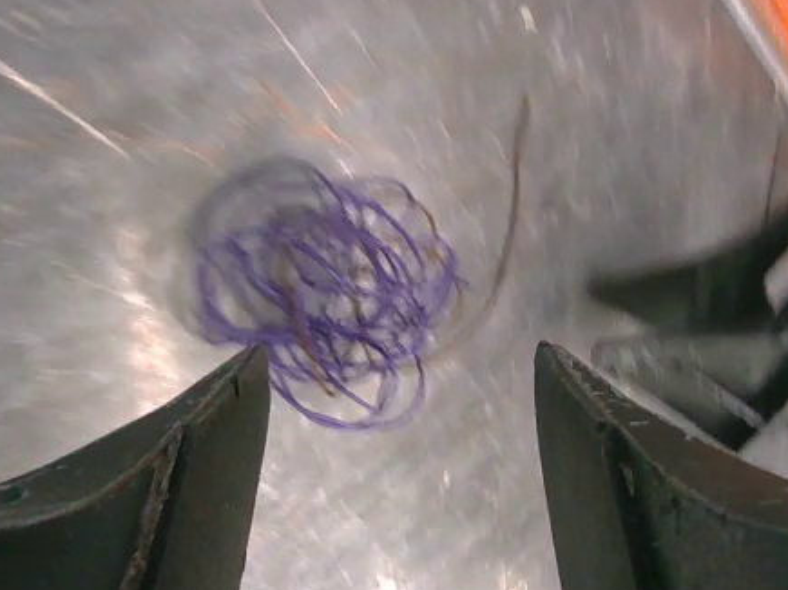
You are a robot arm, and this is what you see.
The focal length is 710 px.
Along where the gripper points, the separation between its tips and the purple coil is 110 millimetres.
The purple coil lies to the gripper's left.
